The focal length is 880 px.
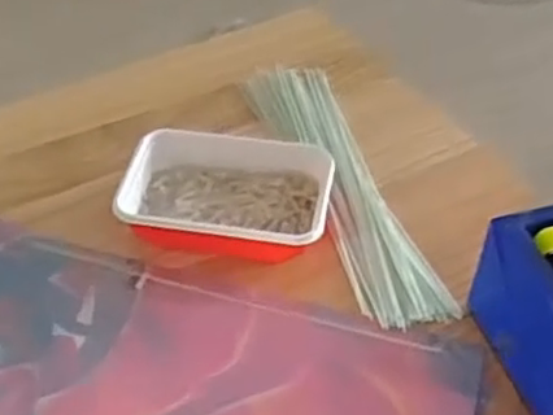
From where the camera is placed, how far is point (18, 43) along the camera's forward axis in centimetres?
202.9

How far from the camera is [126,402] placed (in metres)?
0.60

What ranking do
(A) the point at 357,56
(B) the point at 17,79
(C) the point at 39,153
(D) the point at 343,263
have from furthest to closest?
(B) the point at 17,79 > (A) the point at 357,56 > (C) the point at 39,153 > (D) the point at 343,263

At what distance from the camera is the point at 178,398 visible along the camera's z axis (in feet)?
1.99

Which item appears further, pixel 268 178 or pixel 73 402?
pixel 268 178

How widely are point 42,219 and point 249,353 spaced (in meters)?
0.23

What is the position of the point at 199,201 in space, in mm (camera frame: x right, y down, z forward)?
(-65, -5, 732)

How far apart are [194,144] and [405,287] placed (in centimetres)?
22.1

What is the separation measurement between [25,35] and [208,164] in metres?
1.42

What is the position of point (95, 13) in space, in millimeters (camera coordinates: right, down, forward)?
(-430, -462, 2064)

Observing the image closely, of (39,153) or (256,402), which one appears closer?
(256,402)

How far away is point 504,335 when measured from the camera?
0.61 metres

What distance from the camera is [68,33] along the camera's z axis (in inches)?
81.06

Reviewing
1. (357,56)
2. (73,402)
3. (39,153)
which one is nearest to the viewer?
(73,402)

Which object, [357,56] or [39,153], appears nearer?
[39,153]

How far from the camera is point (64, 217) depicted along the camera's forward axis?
2.431ft

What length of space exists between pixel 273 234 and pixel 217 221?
5.6cm

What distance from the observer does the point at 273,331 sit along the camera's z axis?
2.119 feet

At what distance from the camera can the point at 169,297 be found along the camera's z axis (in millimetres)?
672

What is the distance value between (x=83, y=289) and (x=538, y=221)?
33.9cm

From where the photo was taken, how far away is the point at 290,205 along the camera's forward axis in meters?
0.73

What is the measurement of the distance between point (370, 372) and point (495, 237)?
12.7 centimetres

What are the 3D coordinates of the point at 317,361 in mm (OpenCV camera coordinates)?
(29, 109, 626)
